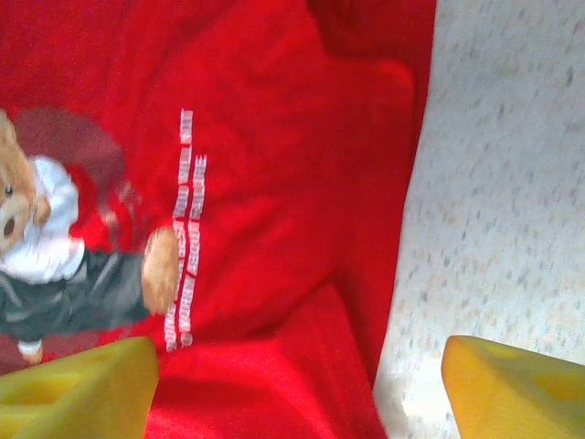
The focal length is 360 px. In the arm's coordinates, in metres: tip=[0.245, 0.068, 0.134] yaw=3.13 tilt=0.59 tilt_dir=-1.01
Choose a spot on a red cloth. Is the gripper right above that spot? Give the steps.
Red cloth: pixel (305, 95)
Where the gripper would land: (367, 289)
Offset right in the picture ≈ -0.036 m
Offset up in the picture ≈ 0.116 m
Picture right, in the arm's axes = (cos(yaw), sin(yaw)) = (cos(3.13), sin(3.13)) = (-1.000, 0.012)
Picture up, in the arm's axes = (-sin(yaw), cos(yaw)) = (-0.012, -1.000)
Move = offset right × picture right + offset up × picture up = -0.036 × (-1.000, 0.012) + 0.116 × (-0.012, -1.000) = (0.035, -0.116) m
Target = tip + move = (0.245, 0.068) + (0.035, -0.116) = (0.280, -0.048) m
Distance to move = √(0.035² + (-0.116)²) = 0.121 m
Lined up (within 0.02 m)? 0.121 ≥ 0.02, so no
